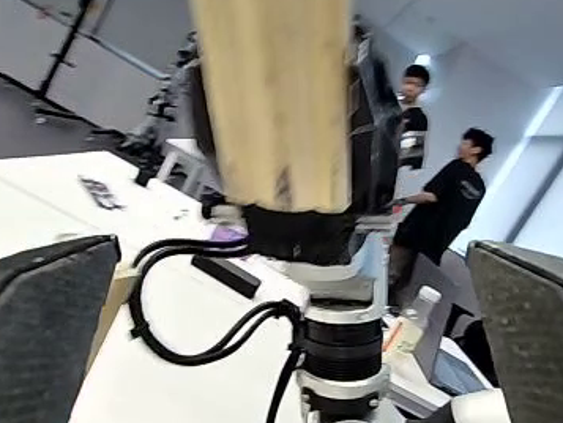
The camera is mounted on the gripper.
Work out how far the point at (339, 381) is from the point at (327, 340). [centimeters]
3.4 centimeters
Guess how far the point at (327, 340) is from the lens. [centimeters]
32.3 centimeters
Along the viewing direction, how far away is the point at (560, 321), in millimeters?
64 millimeters
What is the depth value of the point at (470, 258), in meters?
0.098 meters
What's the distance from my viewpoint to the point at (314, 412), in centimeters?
34.6 centimeters
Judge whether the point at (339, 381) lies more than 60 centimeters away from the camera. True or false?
false
